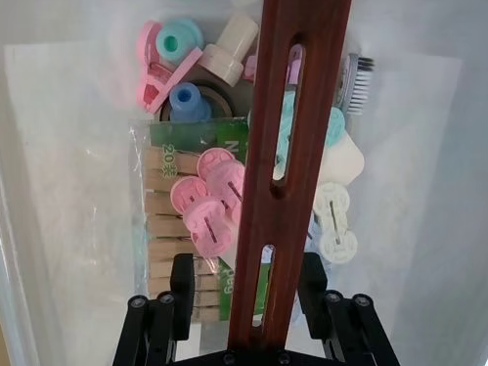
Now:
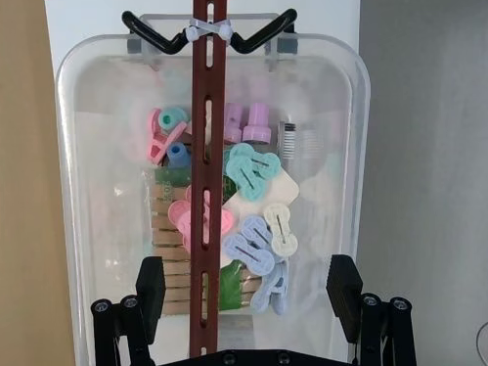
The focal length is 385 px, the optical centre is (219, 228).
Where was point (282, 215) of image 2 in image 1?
[337, 202]
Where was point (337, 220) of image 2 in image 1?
[409, 206]
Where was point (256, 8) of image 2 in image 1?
out of view
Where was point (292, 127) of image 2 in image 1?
[369, 65]
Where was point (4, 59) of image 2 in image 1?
out of view
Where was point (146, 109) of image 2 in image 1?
[136, 23]
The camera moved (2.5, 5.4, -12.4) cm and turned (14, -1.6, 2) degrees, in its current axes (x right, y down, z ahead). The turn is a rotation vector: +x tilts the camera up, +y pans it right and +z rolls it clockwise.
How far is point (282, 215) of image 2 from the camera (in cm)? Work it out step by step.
In image 1: (337, 202)
Lens distortion: small
Corrected for the turn = (337, 202) rotated by (-14, 1.6, -2) degrees = (351, 293)
Disparity in y = 293 - 215 = 78 px
Pixels from centre = 293 - 228 = 65 px
Depth = (focal length · move down - pixels from centre · move ahead) / disparity = (385 · 5.4 - 65 · (-12.4)) / 78 = (2079 - (-806)) / 78 = 2885 / 78 = 37.0 cm
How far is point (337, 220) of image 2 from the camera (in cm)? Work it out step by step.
In image 1: (409, 206)
Lens distortion: small
Corrected for the turn = (409, 206) rotated by (-14, 1.6, -2) degrees = (426, 294)
Disparity in x = 426 - 337 = 89 px
Pixels from centre = 426 - 219 = 207 px
Depth = (focal length · move right - pixels from centre · move ahead) / disparity = (385 · 2.5 - 207 · (-12.4)) / 89 = (962.5 - (-2566.8)) / 89 = 3529.3 / 89 = 39.7 cm
